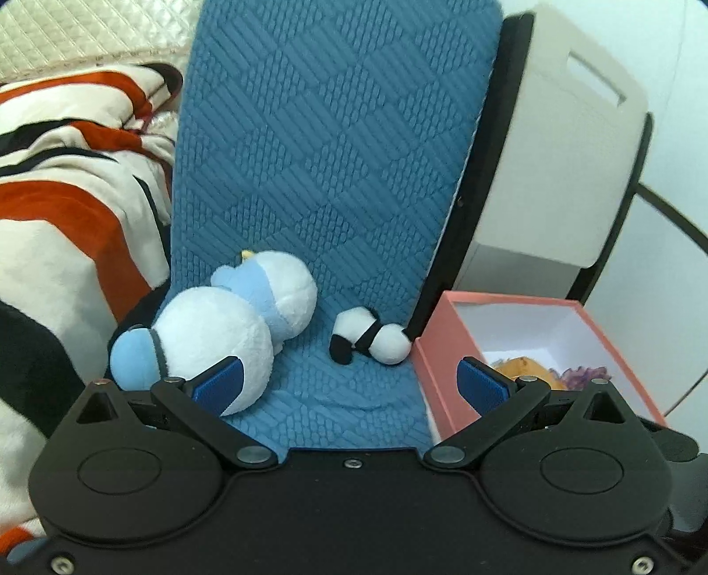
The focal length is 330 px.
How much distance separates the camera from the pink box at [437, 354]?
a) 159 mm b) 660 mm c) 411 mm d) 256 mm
c
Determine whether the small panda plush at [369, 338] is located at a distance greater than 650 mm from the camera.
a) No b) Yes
a
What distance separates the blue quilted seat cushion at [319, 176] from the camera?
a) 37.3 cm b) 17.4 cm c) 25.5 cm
a
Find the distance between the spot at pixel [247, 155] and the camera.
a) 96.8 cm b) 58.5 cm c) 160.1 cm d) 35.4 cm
d
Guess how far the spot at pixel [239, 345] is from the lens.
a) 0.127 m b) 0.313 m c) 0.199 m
b
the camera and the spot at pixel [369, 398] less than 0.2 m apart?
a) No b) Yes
a
